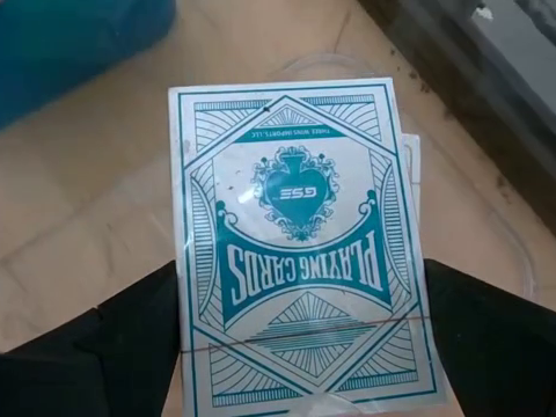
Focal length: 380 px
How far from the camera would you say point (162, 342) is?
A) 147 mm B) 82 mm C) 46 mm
B
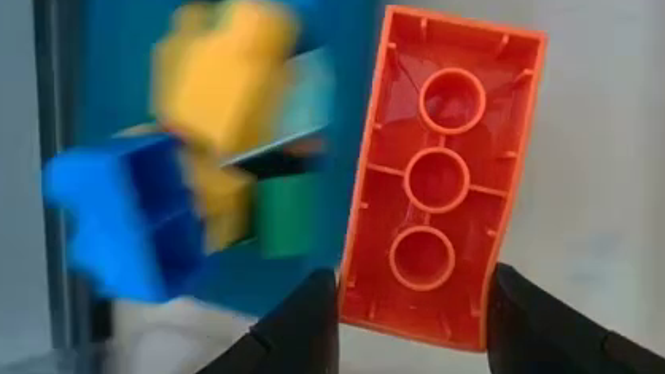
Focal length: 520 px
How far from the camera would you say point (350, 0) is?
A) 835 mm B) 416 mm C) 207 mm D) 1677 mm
C
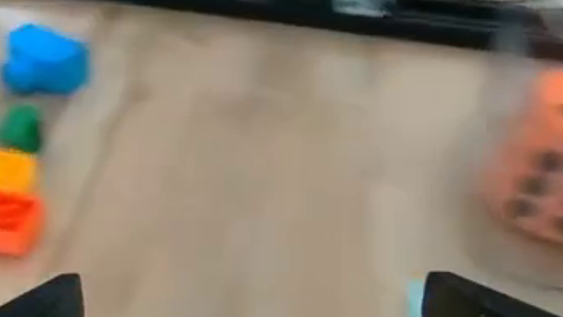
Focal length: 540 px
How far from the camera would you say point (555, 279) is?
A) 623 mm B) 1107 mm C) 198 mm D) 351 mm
D
